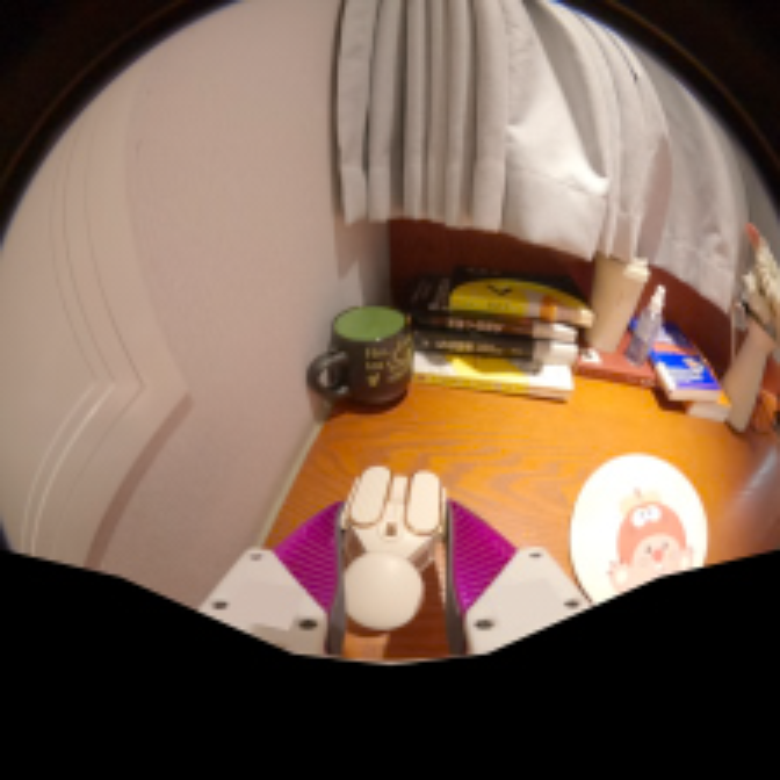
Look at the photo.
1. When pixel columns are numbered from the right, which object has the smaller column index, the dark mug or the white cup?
The white cup.
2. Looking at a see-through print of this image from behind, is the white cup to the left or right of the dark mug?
Left.
